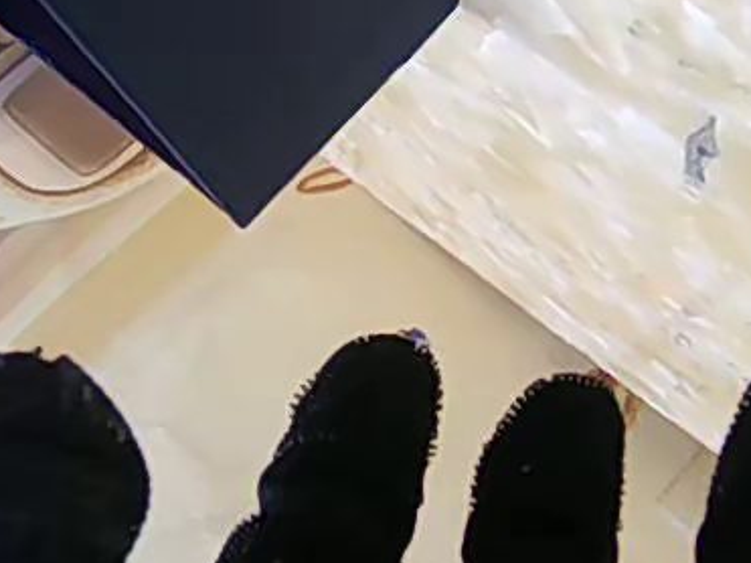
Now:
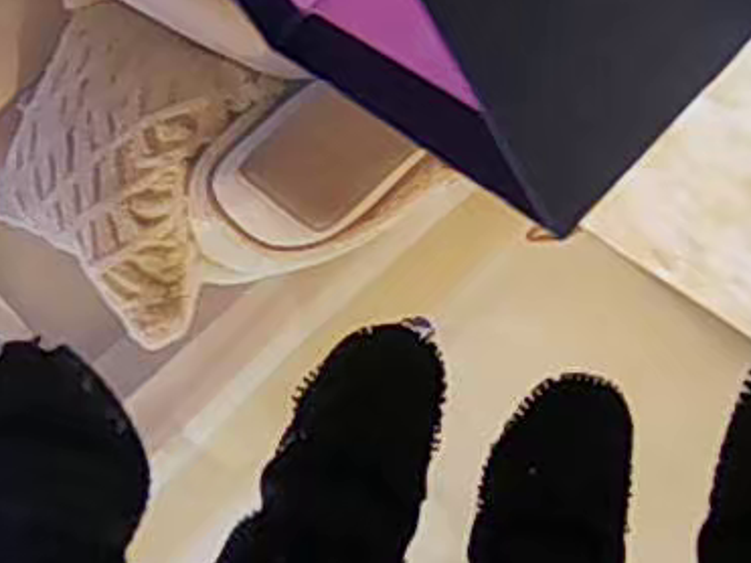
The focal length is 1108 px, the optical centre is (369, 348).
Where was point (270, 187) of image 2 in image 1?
[34, 127]
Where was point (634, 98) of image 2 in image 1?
[311, 82]
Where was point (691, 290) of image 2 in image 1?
[453, 249]
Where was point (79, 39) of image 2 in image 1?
out of view
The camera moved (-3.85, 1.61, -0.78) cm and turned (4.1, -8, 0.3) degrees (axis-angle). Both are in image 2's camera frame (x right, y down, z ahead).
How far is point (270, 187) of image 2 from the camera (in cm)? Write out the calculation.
In image 1: (34, 127)
Lens distortion: small
With the camera's turn undone = (34, 127) rotated by (-4.1, 8, -0.3) degrees = (199, 215)
Disparity in x = 199 − 270 = -71 px
Pixels from centre = 199 − 369 = -170 px
Depth = (focal length × move right − pixels from centre × move ahead) / disparity = (1108 × (-3.85) − (-170) × (-0.78)) / (-71) = (-4265.8 − 132.6) / (-71) = -4398.4 / (-71) = 61.9 cm
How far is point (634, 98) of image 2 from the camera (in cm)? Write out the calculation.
In image 1: (311, 82)
Lens distortion: small
With the camera's turn undone = (311, 82) rotated by (-4.1, 8, -0.3) degrees = (465, 164)
Disparity in x = 465 − 634 = -169 px
Pixels from centre = 465 − 369 = 96 px
Depth = (focal length × move right − pixels from centre × move ahead) / disparity = (1108 × (-3.85) − 96 × (-0.78)) / (-169) = (-4265.8 − (-74.88)) / (-169) = -4190.92 / (-169) = 24.8 cm
